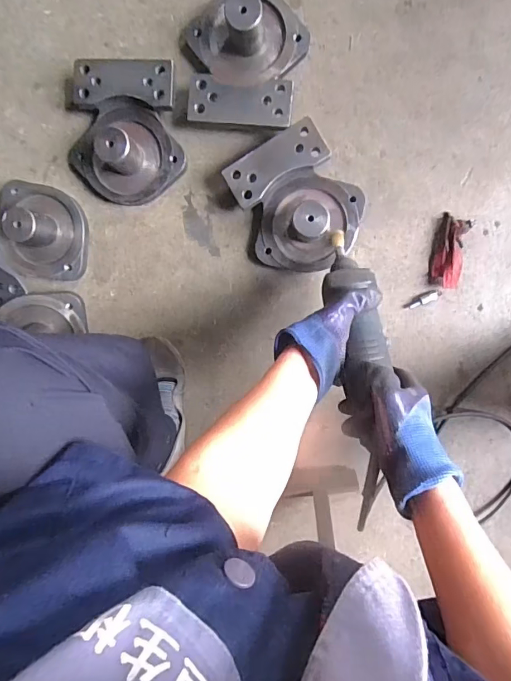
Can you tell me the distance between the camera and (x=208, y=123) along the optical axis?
2.072 feet

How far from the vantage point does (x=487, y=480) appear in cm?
65.7

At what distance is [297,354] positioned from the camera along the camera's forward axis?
1.459 ft

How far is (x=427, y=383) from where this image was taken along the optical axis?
2.161ft

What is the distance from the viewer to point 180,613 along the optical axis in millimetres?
167

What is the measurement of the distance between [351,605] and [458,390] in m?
0.537

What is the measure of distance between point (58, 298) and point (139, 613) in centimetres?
58.3

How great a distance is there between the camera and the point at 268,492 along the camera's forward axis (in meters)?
0.356

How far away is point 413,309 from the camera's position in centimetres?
65.2

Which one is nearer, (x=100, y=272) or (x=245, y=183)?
(x=245, y=183)

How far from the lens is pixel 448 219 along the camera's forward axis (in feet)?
2.070

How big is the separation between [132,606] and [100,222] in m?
0.628

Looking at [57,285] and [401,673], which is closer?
[401,673]

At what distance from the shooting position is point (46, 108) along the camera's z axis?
2.196 feet

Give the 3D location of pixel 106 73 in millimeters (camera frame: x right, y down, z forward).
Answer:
(-209, -376, 620)

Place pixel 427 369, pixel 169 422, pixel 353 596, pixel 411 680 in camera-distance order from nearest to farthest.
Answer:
1. pixel 411 680
2. pixel 353 596
3. pixel 169 422
4. pixel 427 369

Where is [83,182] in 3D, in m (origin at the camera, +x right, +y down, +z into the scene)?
(-0.263, -0.242, 0.674)

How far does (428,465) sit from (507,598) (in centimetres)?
10.3

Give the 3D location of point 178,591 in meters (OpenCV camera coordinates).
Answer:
(-0.031, 0.101, 0.177)

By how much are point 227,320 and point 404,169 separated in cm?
34.2

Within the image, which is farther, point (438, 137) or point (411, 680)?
point (438, 137)

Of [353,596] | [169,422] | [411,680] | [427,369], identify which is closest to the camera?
[411,680]

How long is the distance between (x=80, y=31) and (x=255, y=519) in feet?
2.401
